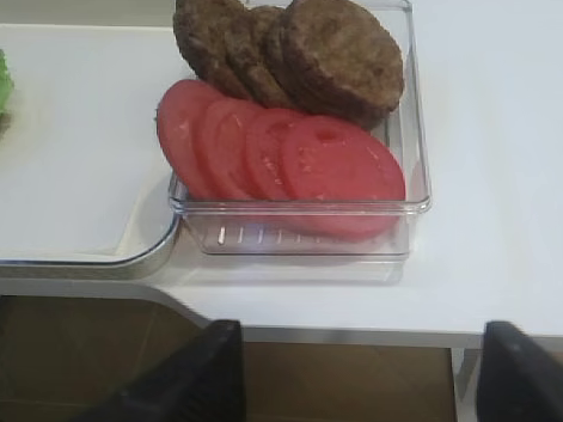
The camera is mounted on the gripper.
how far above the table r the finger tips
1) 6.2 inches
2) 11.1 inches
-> 1) 6.2 inches
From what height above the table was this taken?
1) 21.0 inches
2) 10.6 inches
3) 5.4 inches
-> 2) 10.6 inches
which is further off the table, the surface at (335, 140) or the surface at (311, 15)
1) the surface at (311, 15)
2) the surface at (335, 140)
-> 1) the surface at (311, 15)
